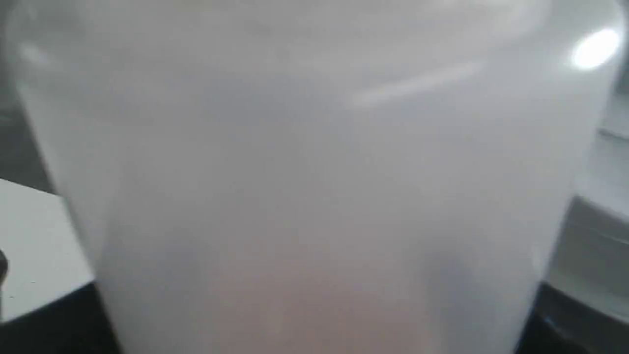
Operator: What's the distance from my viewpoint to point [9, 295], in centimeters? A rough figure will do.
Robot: I'd estimate 40 cm.
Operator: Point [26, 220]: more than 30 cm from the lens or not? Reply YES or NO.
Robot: YES
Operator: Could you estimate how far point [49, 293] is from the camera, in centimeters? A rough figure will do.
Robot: It's about 42 cm away.
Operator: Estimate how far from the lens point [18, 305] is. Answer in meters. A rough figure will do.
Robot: Looks like 0.40 m.
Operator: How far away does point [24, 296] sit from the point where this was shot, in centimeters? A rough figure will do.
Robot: 41 cm from the camera.
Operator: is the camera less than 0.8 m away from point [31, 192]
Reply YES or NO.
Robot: YES
